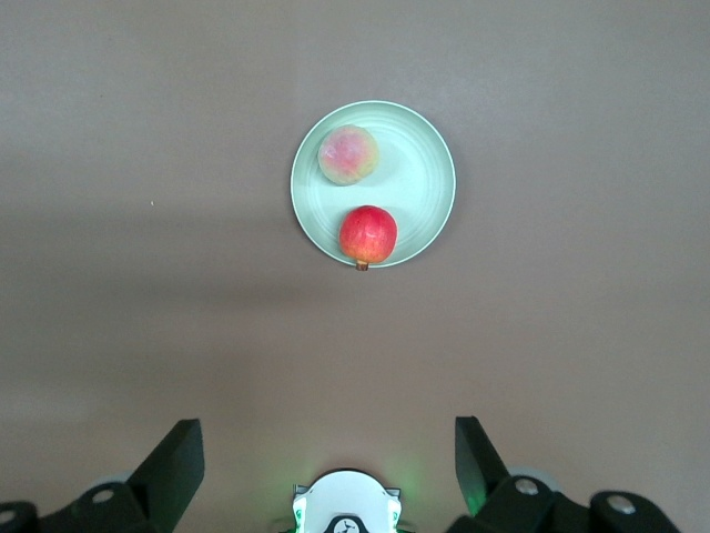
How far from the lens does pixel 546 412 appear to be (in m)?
0.697

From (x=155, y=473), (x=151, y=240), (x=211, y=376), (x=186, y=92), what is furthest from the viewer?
(x=211, y=376)

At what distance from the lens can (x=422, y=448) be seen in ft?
2.348

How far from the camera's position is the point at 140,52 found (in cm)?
55.9

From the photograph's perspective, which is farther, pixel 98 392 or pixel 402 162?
pixel 98 392

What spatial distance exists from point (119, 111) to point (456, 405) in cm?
66.2

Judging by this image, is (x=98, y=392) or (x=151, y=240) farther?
(x=98, y=392)

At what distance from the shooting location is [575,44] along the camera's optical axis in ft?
1.818

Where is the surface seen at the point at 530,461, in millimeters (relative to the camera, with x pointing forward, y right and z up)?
(722, 293, -327)

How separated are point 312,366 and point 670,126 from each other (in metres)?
0.616

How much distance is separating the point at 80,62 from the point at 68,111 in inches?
2.63

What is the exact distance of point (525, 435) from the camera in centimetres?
70.9

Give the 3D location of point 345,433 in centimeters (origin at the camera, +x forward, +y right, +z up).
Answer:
(70.9, -2.0, -27.4)

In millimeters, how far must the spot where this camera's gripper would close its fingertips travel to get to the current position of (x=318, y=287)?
483

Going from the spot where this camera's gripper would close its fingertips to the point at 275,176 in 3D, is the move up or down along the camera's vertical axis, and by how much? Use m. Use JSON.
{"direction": "up", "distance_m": 0.189}

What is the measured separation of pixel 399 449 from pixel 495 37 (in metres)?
0.634

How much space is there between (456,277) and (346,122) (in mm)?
271

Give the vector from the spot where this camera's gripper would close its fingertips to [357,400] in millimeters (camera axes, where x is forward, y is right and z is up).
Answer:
(529, 11, -153)

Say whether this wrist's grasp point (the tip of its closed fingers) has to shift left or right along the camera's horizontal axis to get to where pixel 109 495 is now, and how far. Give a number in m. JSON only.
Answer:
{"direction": "left", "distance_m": 0.049}

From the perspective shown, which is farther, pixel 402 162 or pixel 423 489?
pixel 423 489

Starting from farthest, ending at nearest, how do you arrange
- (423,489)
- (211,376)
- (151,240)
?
1. (423,489)
2. (211,376)
3. (151,240)

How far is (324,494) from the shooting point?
704mm

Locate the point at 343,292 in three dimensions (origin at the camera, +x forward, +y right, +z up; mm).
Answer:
(645, -22, -36)

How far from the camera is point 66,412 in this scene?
700 millimetres

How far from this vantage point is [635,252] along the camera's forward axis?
0.626 meters

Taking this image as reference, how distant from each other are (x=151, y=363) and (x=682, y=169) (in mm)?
838

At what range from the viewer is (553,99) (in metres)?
0.572
